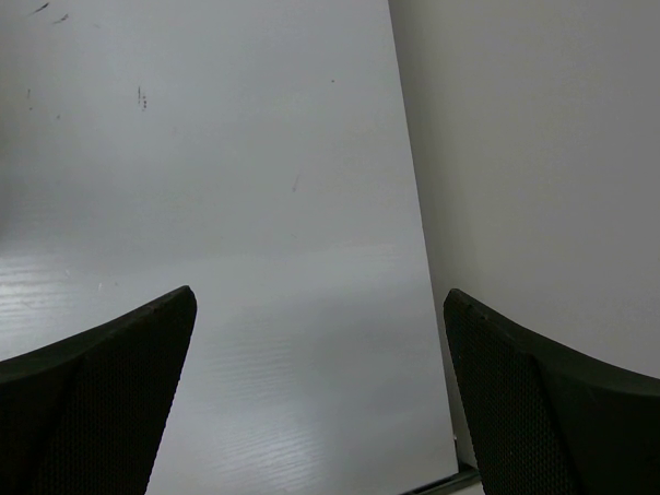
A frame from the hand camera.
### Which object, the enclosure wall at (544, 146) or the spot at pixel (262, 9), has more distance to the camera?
It's the spot at pixel (262, 9).

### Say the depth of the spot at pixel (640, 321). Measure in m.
Somewhere near 0.263 meters.

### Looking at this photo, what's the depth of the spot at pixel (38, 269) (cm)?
Roughly 28.0 centimeters from the viewpoint.

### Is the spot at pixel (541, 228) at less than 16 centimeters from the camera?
no

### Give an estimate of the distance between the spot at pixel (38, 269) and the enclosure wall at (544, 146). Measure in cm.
Best guess: 36.3 centimeters.

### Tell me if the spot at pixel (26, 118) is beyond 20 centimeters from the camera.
yes

